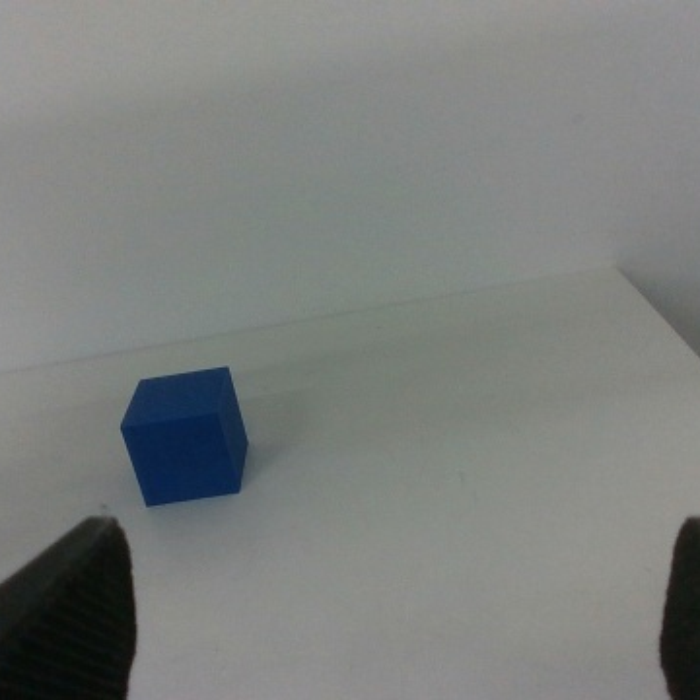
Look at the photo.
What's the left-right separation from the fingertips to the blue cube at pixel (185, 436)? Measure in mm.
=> 93 millimeters to the left
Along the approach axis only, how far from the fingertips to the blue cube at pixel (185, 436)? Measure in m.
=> 0.303 meters
